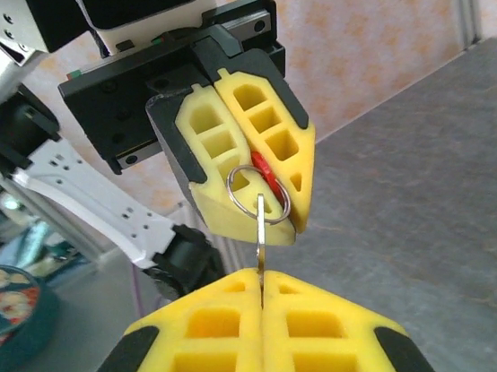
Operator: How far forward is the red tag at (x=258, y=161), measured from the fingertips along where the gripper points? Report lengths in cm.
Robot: 4.5 cm
